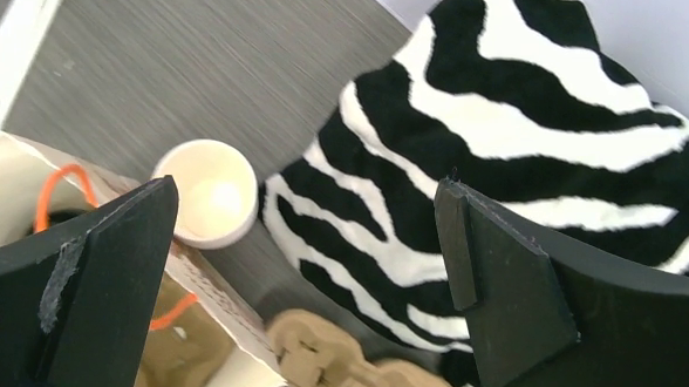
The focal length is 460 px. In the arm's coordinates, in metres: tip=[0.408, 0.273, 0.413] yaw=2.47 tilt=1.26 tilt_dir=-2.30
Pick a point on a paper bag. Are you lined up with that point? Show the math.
Paper bag: at (247, 372)
Going straight down, the gripper lands at: (251, 281)
Offset right in the image ~ -0.009 m
Offset up in the image ~ -0.069 m
Image right, in the arm's axes = (cos(yaw), sin(yaw)) = (cos(2.47), sin(2.47)) = (-0.783, 0.622)
Image up, in the arm's axes = (-sin(yaw), cos(yaw)) = (-0.622, -0.783)
Move = offset right * image right + offset up * image up = -0.009 * (-0.783, 0.622) + (-0.069) * (-0.622, -0.783) = (0.050, 0.048) m
New position = tip + move = (0.408, 0.273) + (0.050, 0.048) = (0.458, 0.321) m
Length of the move = sqrt(0.050**2 + 0.048**2) = 0.069 m
Lined up (within 0.02 m)? 0.069 >= 0.02, so no
